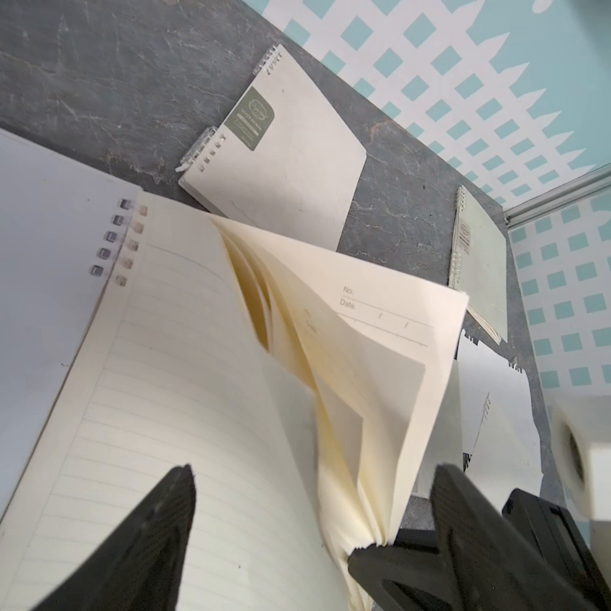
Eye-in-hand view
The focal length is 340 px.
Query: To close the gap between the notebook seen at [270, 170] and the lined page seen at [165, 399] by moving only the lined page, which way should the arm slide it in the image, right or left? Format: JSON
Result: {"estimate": "right"}
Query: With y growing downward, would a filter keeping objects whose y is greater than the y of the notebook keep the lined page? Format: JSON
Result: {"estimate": "yes"}
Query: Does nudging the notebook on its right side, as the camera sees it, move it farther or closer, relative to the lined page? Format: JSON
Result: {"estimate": "closer"}
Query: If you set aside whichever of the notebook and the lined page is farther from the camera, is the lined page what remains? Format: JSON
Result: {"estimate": "yes"}
